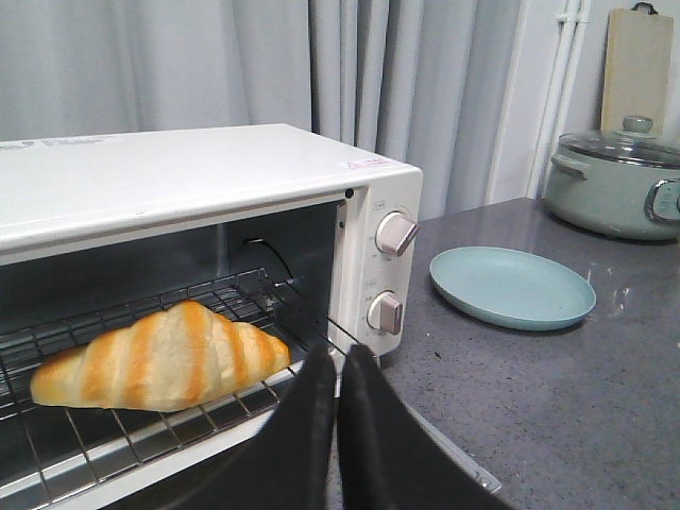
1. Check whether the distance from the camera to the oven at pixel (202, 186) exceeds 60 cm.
No
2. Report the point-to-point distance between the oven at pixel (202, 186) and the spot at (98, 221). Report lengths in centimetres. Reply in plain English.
Taking depth into account, the oven at pixel (202, 186) and the spot at (98, 221) are 7.6 cm apart.
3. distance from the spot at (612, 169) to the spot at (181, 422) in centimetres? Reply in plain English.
The real-world distance between the spot at (612, 169) and the spot at (181, 422) is approximately 70.6 cm.
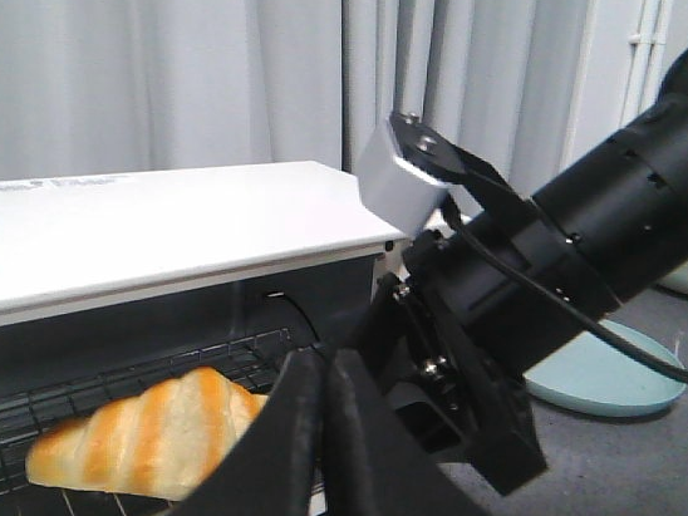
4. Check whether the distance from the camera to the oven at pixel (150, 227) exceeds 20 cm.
Yes
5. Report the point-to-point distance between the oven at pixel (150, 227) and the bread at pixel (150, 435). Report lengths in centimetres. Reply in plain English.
Taking depth into account, the oven at pixel (150, 227) and the bread at pixel (150, 435) are 11.5 cm apart.
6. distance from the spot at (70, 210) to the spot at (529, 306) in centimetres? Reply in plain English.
The real-world distance between the spot at (70, 210) and the spot at (529, 306) is approximately 28.7 cm.
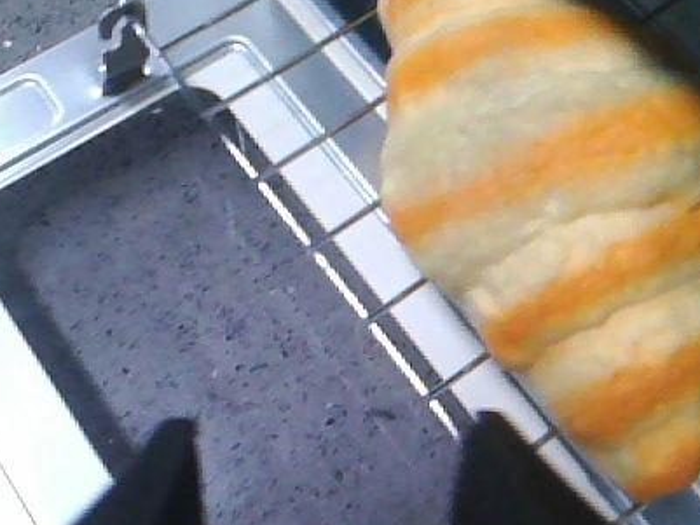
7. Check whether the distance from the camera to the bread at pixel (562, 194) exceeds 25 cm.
No
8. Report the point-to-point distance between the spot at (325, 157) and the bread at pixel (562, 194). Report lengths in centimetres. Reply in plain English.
Taking depth into account, the spot at (325, 157) and the bread at pixel (562, 194) are 9.9 cm apart.
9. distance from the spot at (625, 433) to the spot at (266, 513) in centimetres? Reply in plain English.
The real-world distance between the spot at (625, 433) and the spot at (266, 513) is approximately 11.4 cm.
